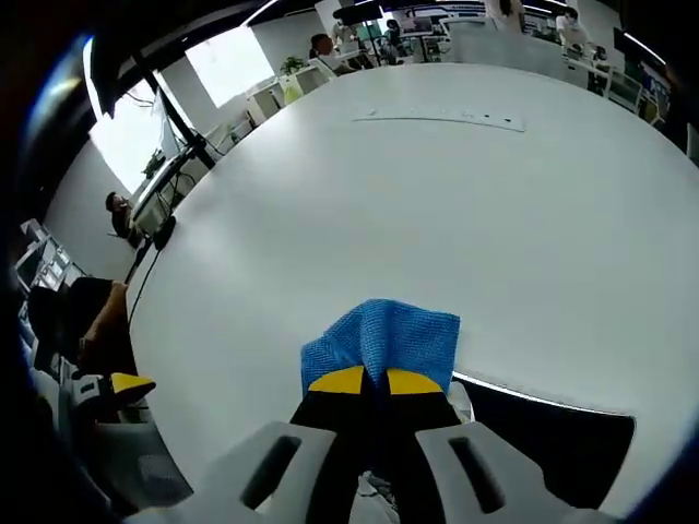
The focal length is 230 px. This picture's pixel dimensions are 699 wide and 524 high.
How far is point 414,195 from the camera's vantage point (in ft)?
0.682

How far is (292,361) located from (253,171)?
365 millimetres

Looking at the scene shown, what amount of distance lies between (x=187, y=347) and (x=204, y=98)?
5167mm

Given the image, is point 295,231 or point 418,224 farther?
point 295,231

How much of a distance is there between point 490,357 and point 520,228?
0.108 m

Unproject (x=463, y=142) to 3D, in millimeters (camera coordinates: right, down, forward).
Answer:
(127, -153, 237)

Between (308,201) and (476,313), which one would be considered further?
(308,201)

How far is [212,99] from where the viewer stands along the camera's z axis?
2.939 meters

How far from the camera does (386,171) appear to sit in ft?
0.791

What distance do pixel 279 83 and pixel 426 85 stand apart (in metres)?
4.664

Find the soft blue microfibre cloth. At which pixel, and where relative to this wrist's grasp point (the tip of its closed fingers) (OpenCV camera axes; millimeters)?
[382,338], offset (-1, -20, -23)

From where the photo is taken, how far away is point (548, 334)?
10.9 centimetres

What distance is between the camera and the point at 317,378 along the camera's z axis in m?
0.116

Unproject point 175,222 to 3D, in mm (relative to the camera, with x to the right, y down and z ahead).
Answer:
(-459, -106, 421)

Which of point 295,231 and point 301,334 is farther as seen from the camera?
point 295,231

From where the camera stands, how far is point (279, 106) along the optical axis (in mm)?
3736

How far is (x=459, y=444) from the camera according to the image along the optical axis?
51mm

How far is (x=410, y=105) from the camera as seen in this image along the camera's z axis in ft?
1.132
